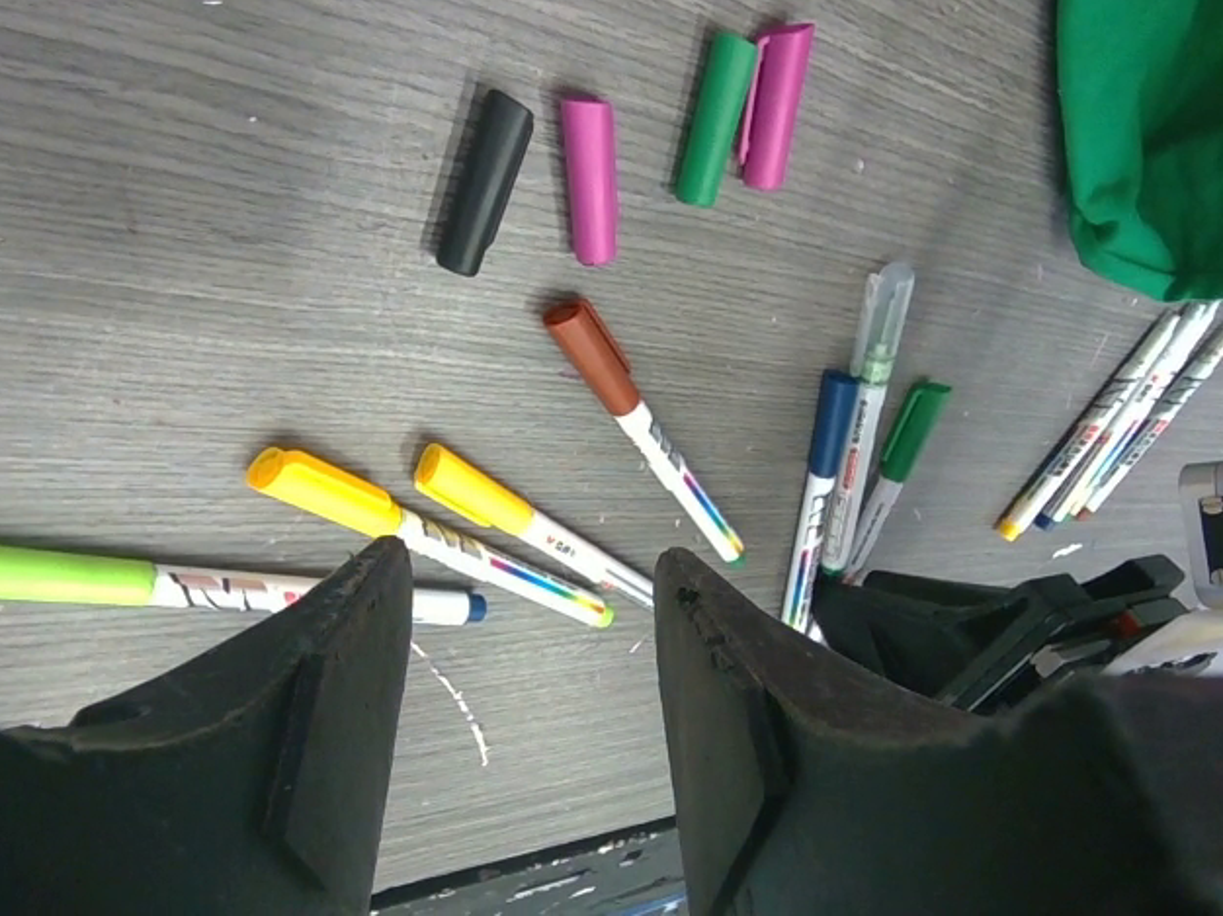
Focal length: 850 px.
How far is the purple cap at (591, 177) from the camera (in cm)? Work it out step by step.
Real size ≈ 4.1 cm
Opposite edges: (585, 99), (598, 264)
Size in the image = √((598 − 585)² + (264 − 99)²) = 166 px
Distance from the camera = focal length × real size / size in the image = 850 × 4.1 / 166 = 21.0 cm
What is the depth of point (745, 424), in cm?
29.2
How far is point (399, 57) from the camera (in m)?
0.179
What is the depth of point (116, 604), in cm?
21.3
